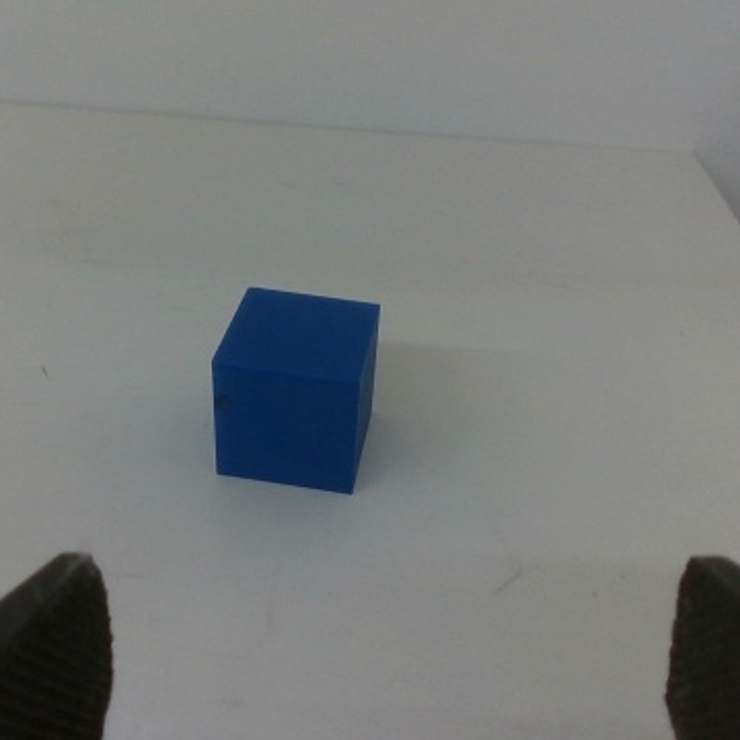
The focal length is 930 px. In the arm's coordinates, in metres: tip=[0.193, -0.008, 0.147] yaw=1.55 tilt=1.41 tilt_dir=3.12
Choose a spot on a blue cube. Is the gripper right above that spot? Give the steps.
Blue cube: pixel (294, 356)
Spot straight below the gripper: below the image
Gap right in the image ≈ -0.022 m
Gap up in the image ≈ 0.180 m
Image right, in the arm's axes = (cos(yaw), sin(yaw)) = (cos(1.55), sin(1.55)) = (0.021, 1.000)
Image up, in the arm's axes = (-sin(yaw), cos(yaw)) = (-1.000, 0.021)
Move = gap right × image right + gap up × image up = -0.022 × (0.021, 1.000) + 0.180 × (-1.000, 0.021) = (-0.180, -0.018) m
Goal = tip + move = (0.193, -0.008) + (-0.180, -0.018) = (0.013, -0.026) m
Distance to move = √((-0.180)² + (-0.018)²) = 0.181 m
Lined up (within 0.02 m)? 0.181 ≥ 0.02, so no
